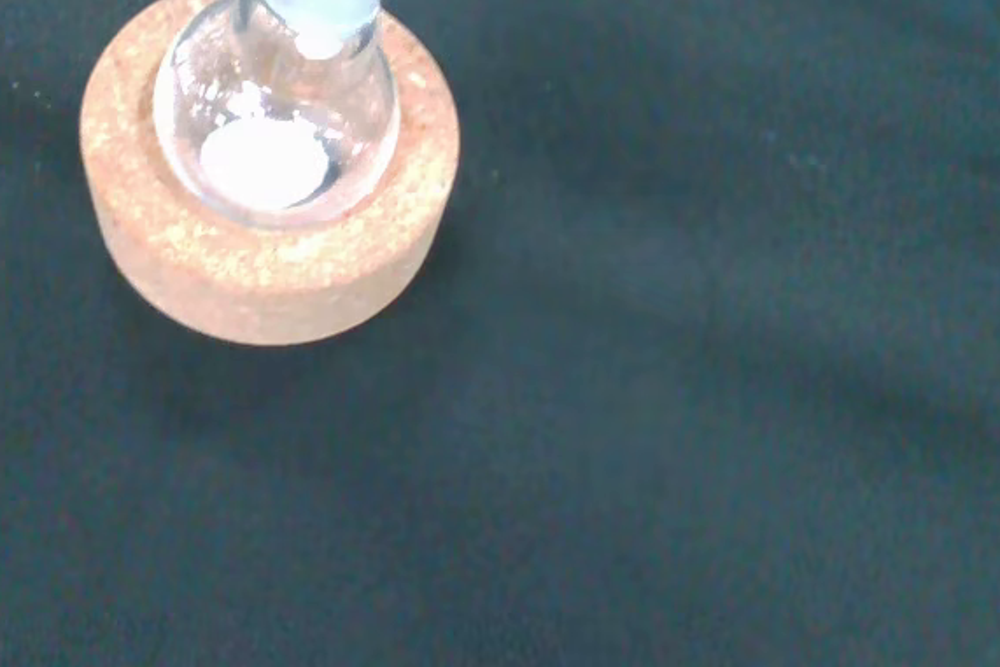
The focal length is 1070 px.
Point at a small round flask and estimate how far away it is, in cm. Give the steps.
Position in the image: (275, 107)
Endpoints: (195, 18), (389, 71)
Size in pixels = sqrt((389 - 195)**2 + (71 - 18)**2) = 201 px
Actual size ~ 4.0 cm
Depth = focal length * actual size / size in pixels = 1070 * 4.0 / 201 = 21.3 cm
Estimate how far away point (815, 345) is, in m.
0.264
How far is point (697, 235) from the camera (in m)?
0.271
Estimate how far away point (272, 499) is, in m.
0.221
